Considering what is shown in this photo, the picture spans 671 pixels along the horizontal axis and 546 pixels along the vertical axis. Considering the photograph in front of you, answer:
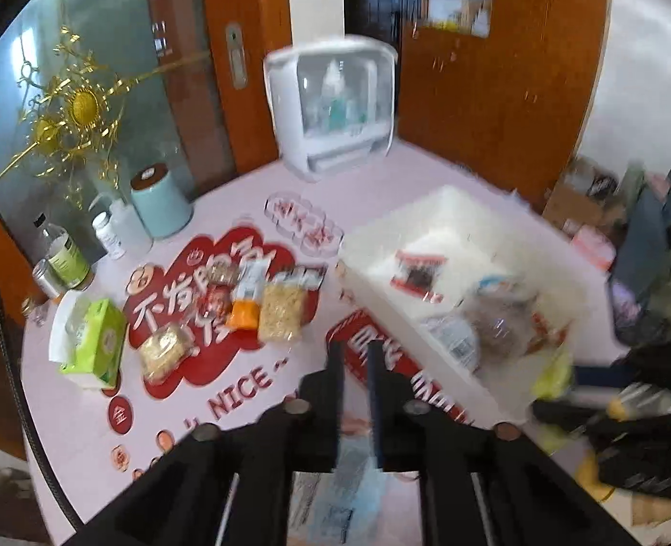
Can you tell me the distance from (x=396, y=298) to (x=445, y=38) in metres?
1.975

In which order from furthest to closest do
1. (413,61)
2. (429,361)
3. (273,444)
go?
(413,61), (429,361), (273,444)

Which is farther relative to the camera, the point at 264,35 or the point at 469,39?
the point at 469,39

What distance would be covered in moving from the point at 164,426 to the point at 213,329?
163 millimetres

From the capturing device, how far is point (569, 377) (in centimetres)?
13.8

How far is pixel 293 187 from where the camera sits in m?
0.634

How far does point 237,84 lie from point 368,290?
55.0cm

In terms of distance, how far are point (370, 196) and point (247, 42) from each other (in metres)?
0.456

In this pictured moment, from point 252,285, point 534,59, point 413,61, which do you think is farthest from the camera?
point 413,61

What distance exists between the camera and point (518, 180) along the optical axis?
5.310 feet

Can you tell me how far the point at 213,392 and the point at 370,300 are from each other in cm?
24.3

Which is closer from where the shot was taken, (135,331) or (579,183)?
(135,331)

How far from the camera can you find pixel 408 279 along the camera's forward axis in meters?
0.427

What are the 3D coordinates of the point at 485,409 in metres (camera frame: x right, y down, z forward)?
(0.154, 0.142, 0.255)

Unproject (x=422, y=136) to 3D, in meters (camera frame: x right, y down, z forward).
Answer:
(0.676, -1.071, 2.077)

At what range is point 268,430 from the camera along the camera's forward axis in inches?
2.64

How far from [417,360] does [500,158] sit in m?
1.849

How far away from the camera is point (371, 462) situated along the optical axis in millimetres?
266

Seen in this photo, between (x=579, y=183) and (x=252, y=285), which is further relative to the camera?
(x=579, y=183)

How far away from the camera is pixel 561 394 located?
0.414 ft

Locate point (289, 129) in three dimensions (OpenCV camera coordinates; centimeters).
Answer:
(-9.6, -29.3, 55.2)

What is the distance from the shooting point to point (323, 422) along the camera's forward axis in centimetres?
7.4

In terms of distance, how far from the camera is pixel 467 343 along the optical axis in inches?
11.72
